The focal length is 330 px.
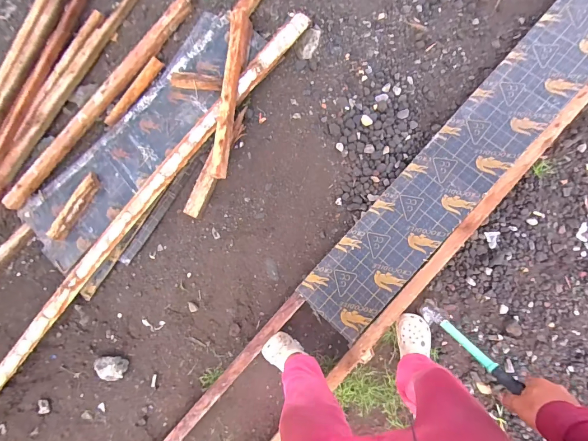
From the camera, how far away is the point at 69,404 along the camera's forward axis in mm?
1259

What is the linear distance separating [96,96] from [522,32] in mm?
1592

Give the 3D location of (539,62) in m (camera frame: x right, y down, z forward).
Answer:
(0.802, -0.515, 1.086)

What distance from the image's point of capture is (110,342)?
1.278m

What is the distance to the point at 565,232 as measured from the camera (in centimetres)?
109.0

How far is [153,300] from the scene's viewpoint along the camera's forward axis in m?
1.259

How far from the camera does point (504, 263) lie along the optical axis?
110.4 centimetres

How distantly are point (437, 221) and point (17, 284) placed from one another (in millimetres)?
1633

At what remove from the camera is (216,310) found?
4.078 feet

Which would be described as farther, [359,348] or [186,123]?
[186,123]

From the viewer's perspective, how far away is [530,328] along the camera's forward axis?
1.069 meters

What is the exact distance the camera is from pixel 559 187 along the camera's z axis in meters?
1.108

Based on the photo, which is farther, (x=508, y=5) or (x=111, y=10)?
(x=111, y=10)

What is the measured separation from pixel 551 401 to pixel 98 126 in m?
1.620

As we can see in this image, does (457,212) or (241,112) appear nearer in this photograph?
(457,212)

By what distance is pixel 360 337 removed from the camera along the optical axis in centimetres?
110.4

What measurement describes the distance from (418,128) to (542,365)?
2.843 ft

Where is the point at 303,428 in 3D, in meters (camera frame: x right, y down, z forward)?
(0.020, 0.420, 0.671)

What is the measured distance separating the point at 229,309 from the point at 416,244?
0.707m

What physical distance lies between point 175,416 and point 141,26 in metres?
1.537

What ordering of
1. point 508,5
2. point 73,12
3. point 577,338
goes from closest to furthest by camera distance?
point 577,338
point 508,5
point 73,12

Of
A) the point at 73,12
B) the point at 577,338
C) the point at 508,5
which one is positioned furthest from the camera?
the point at 73,12

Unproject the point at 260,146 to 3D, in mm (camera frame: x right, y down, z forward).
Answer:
(-125, -273, 1232)
